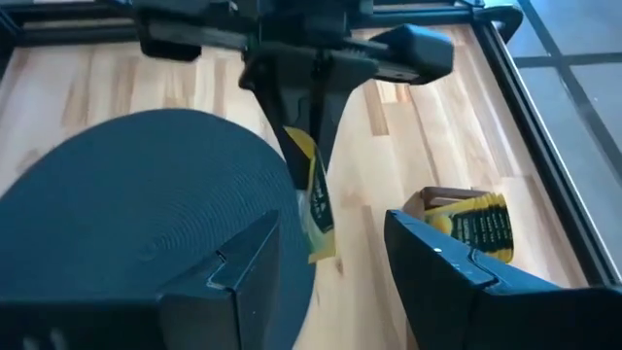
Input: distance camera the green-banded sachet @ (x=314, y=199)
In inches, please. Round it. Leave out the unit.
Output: 6
